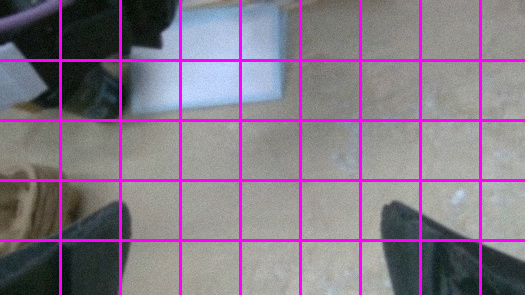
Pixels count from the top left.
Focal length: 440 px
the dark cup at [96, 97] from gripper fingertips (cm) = 43.1
